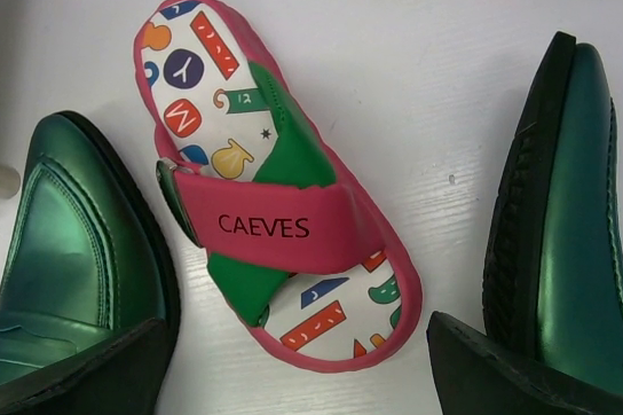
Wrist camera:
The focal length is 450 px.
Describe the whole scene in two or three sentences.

A sandal with a pinkish-red edge, a colorful patterned footbed and a strap reading "CAEVES" lies on a white surface. Shiny dark green items that look like shoes are partly visible at the left and right sides. Black gripper fingers reach in from the bottom corners.

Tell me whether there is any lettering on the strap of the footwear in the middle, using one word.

Yes

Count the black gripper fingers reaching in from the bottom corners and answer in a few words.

Two gripper fingers

Check the distance from my fingertips to the red flip-flop at pixel x=276, y=208. Answer in inches. No need to be exact.

3 in

